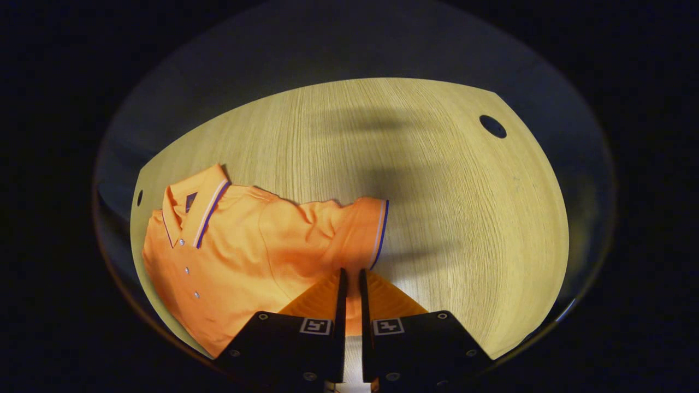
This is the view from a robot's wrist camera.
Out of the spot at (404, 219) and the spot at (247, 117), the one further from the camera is the spot at (247, 117).
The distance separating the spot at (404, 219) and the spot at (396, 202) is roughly 0.020m.
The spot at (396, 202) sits 0.167m from the camera.
